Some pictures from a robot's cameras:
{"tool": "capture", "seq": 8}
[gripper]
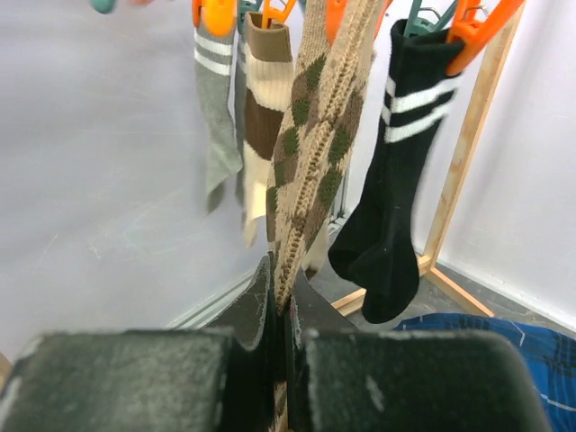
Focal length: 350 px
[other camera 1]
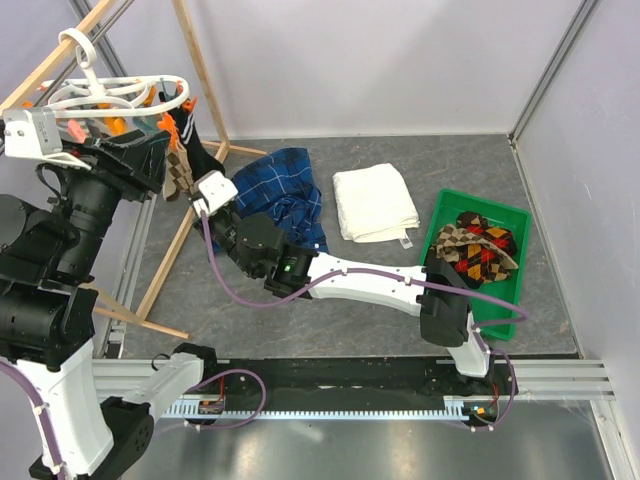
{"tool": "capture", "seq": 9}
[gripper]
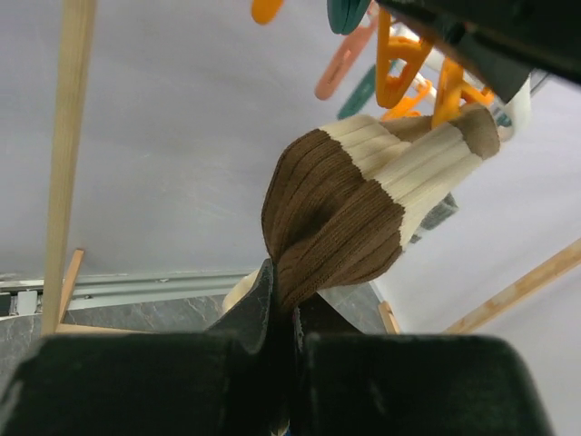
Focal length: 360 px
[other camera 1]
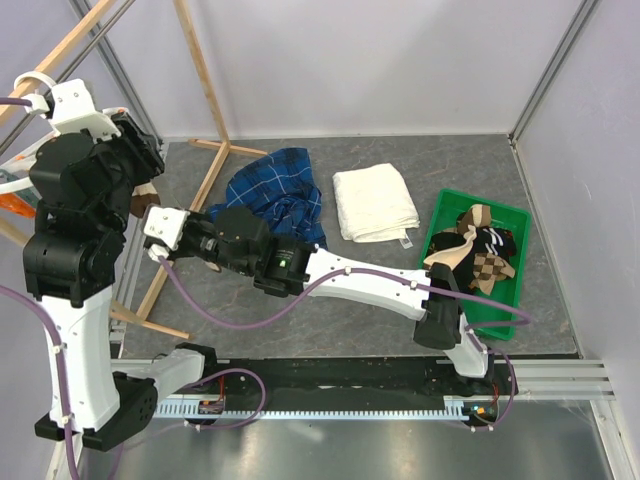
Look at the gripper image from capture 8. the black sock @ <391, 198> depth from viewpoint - 0.235m
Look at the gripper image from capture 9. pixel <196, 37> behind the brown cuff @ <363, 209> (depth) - 0.260m
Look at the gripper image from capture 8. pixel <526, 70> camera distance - 0.491m
